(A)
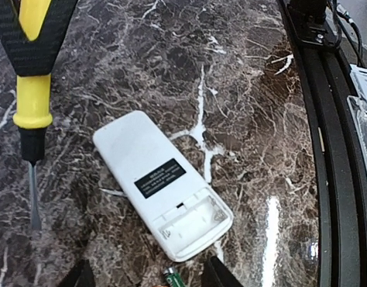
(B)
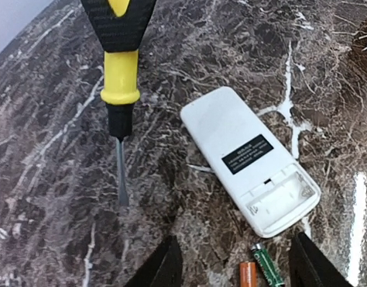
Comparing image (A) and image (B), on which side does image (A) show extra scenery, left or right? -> right
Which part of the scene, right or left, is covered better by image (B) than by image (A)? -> left
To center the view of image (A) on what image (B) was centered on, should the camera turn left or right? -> left
